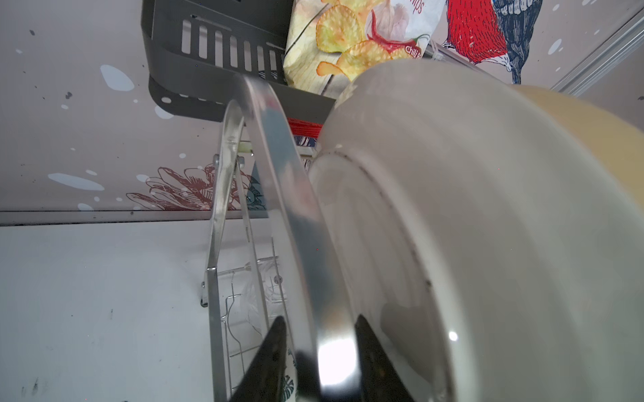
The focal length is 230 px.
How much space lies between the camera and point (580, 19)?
16.80 inches

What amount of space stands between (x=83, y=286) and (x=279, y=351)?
44.5 centimetres

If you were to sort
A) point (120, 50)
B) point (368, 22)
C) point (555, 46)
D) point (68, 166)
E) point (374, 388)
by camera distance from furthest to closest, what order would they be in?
1. point (555, 46)
2. point (68, 166)
3. point (120, 50)
4. point (368, 22)
5. point (374, 388)

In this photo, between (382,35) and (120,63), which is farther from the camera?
(120,63)

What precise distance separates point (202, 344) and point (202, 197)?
0.859 ft

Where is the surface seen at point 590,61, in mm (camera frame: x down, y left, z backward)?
(-286, -589, -499)

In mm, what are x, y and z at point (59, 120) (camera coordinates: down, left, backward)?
(-103, 357, -303)

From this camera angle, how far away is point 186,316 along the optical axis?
0.378m

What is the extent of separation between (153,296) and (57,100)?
11.33 inches

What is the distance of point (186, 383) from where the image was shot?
335 mm

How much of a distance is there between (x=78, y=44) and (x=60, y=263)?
30.0 cm

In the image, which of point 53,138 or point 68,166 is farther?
point 68,166

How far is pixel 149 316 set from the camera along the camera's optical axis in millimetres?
357

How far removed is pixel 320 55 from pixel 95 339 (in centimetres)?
45.5

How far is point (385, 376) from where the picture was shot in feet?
0.214

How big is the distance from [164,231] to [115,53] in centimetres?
28.2

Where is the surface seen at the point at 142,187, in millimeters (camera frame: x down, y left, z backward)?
(-23, 338, -425)

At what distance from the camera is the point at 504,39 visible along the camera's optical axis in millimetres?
417

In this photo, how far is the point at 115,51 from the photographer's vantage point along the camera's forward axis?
267 millimetres

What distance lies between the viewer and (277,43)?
0.260m

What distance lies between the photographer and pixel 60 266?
0.346 m

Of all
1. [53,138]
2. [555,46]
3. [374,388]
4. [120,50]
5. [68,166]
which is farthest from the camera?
[555,46]

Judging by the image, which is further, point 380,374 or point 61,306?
point 61,306
